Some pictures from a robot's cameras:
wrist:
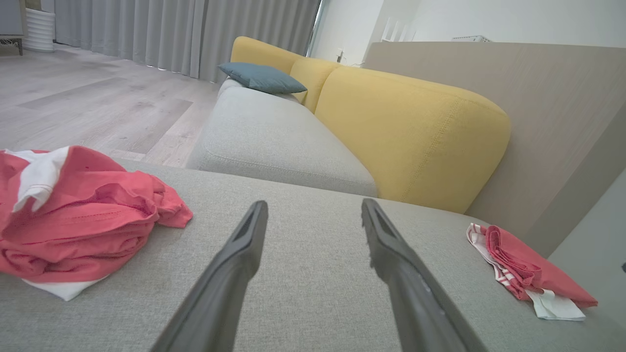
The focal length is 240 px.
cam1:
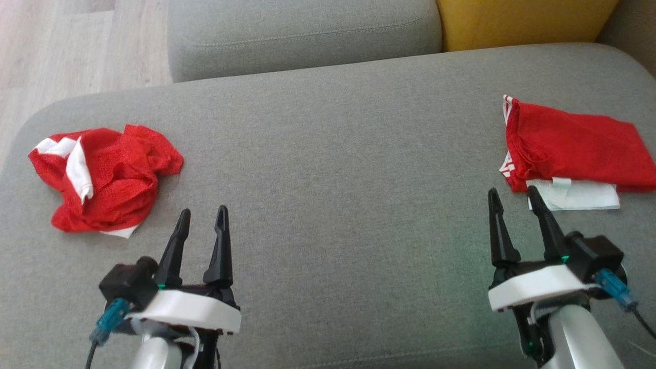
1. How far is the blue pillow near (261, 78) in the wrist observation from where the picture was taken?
About 1.568 meters.
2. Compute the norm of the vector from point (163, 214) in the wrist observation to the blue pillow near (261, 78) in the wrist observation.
About 1.517 meters.
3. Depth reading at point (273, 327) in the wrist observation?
About 0.212 meters.
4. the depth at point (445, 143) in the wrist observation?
About 0.664 meters.
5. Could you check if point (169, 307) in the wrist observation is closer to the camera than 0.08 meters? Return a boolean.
False
